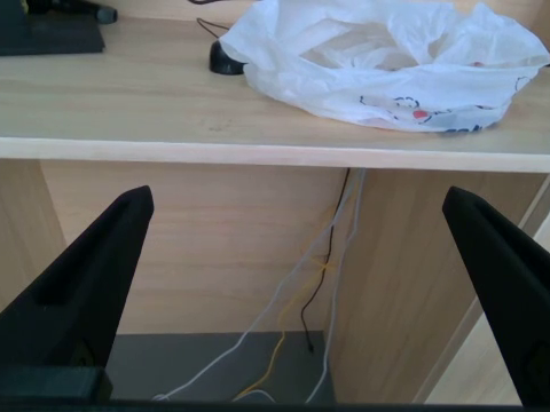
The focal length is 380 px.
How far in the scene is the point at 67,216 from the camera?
2.977 ft

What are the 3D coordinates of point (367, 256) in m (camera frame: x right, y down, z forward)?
(0.207, 0.115, 0.839)

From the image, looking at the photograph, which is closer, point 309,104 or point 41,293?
point 41,293

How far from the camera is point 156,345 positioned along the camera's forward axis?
116.6cm

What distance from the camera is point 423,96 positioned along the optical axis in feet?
1.155

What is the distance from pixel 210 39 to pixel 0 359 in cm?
59.2

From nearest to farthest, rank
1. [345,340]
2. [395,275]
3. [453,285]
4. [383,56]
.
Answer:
[383,56]
[453,285]
[395,275]
[345,340]

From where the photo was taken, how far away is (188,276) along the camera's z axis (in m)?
1.069

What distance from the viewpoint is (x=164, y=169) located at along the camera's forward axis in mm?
850

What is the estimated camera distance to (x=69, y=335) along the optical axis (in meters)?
0.074

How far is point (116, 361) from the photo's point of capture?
3.700ft

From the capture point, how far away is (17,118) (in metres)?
0.334

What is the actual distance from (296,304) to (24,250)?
0.733 m

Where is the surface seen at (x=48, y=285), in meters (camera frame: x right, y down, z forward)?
(-0.052, 0.018, 0.085)

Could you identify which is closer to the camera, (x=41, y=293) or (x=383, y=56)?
(x=41, y=293)

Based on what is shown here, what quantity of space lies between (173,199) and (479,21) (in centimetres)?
70.4

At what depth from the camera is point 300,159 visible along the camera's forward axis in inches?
13.25

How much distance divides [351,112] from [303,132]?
0.052 m

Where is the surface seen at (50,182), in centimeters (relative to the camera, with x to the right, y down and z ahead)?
(-51.1, -5.4, 84.4)

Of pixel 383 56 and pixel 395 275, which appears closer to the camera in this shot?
pixel 383 56

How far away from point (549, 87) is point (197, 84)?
18.59 inches

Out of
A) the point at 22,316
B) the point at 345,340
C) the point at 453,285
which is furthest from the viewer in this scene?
the point at 345,340

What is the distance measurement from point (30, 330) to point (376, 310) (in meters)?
0.795
